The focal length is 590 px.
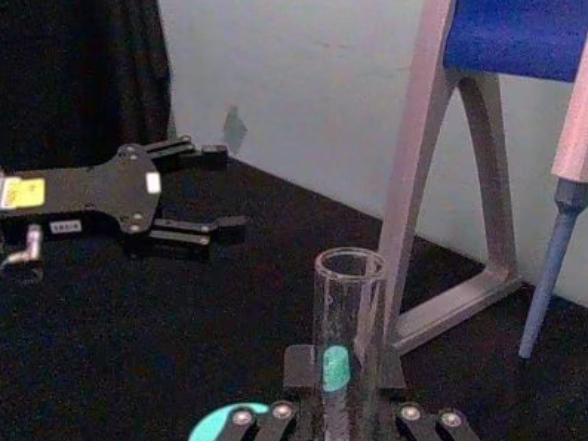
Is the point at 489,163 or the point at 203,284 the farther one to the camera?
the point at 203,284

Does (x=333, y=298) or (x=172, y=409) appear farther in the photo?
(x=172, y=409)

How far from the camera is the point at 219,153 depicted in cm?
42.4

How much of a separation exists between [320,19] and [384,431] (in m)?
0.567

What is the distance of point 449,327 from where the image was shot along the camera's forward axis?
0.451m

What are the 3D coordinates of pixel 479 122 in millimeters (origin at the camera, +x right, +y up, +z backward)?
(135, 72, -415)

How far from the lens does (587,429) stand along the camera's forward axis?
0.348 meters

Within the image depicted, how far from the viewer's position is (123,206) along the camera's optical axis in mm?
371

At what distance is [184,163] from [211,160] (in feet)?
0.065

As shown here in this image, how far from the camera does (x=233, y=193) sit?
0.746m

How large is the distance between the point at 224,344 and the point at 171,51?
0.645 metres

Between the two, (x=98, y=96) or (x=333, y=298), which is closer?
(x=333, y=298)

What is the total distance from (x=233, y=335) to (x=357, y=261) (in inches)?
13.07

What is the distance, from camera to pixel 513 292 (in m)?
0.492

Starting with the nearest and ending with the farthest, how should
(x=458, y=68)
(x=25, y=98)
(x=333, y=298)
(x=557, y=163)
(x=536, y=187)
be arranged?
1. (x=333, y=298)
2. (x=557, y=163)
3. (x=458, y=68)
4. (x=536, y=187)
5. (x=25, y=98)

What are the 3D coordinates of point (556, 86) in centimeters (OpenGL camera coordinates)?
(20.3, 10.4, -43.8)

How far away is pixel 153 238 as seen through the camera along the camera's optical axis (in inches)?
14.30

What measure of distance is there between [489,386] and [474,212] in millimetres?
200

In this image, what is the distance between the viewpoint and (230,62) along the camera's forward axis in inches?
32.24

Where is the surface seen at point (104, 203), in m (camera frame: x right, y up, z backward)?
(-0.119, 0.011, -0.371)

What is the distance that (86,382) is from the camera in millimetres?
413

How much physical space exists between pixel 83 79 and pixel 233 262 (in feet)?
1.857

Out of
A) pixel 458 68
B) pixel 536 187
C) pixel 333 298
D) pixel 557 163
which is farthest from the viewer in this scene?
pixel 536 187
